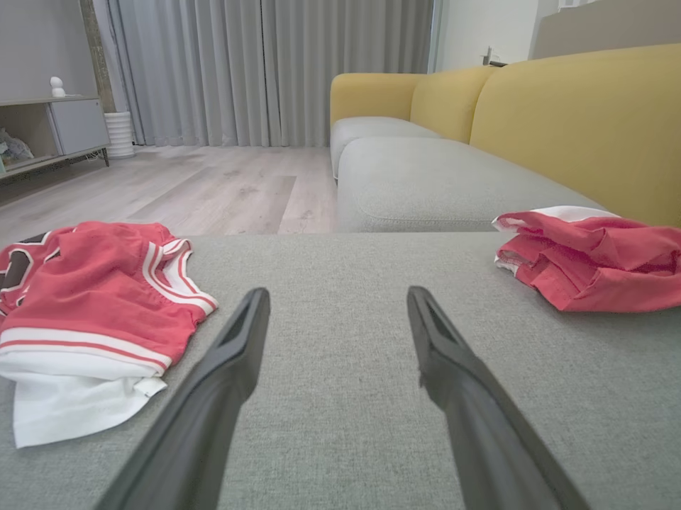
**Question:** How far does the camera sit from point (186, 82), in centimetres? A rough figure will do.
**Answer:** Maybe 335 centimetres.

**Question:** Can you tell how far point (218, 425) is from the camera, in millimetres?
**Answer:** 65 millimetres or so.

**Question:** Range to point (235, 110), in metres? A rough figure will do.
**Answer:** It's about 3.48 metres away.

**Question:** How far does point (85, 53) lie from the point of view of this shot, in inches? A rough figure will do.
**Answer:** Roughly 110 inches from the viewpoint.

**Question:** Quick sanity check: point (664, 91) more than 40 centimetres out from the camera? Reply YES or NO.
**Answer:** YES.

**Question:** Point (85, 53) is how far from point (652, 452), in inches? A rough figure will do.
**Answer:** Estimated: 153 inches.

